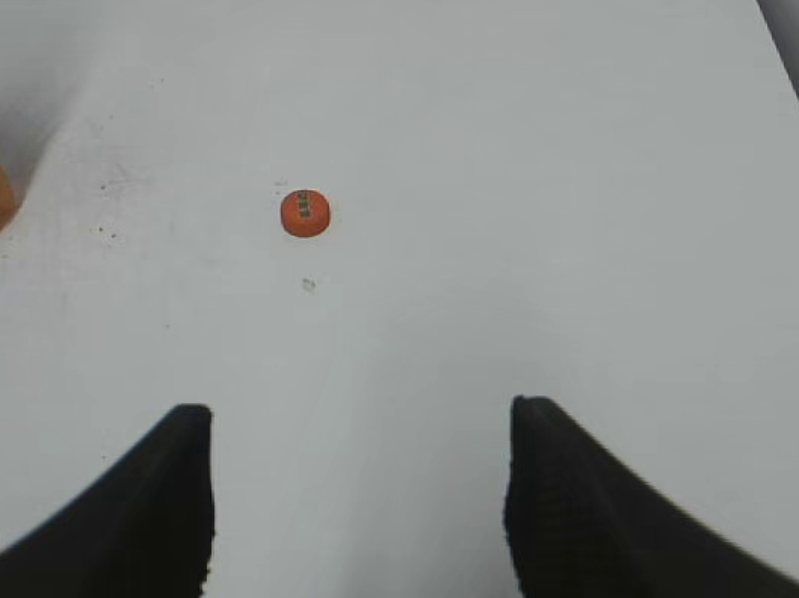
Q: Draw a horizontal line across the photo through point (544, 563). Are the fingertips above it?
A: yes
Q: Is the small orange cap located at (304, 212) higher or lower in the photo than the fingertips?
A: higher
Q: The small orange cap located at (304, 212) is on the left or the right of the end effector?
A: left
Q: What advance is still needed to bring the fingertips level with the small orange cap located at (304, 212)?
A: 32.0 centimeters
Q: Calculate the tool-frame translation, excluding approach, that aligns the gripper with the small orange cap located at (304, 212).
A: left by 2.9 centimeters, down by 5.7 centimeters
